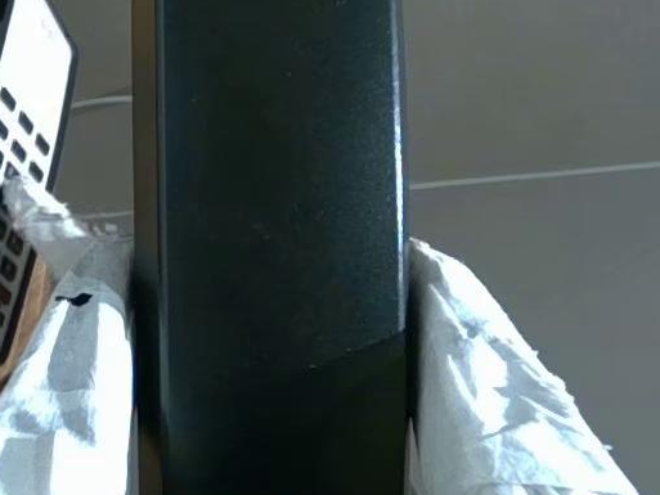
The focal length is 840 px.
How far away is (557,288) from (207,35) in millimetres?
980

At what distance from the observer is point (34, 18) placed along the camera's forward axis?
0.45m

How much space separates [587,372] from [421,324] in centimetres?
94.7

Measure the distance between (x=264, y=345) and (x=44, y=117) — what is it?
384 millimetres

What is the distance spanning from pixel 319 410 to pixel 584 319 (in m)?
0.97

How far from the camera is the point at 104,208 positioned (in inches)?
47.86

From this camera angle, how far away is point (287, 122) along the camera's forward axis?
0.12m

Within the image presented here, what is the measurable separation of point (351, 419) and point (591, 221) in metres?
1.01

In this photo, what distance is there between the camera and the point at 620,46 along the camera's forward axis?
0.92 m

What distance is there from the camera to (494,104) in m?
1.00

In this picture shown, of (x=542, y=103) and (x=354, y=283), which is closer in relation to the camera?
(x=354, y=283)

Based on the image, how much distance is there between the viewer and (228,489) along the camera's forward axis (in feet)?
0.39

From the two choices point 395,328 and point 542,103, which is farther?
point 542,103

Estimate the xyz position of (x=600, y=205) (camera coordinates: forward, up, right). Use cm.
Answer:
(109.5, 4.9, 32.2)

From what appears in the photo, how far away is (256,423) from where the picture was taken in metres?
0.12

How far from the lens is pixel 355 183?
124 mm

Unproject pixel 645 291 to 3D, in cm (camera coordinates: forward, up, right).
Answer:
(104.7, -5.4, 36.0)

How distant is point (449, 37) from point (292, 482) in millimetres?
814

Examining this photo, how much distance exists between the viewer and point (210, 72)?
122 millimetres

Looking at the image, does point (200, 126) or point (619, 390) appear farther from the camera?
point (619, 390)

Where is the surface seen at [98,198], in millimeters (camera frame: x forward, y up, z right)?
(1175, 71, -332)
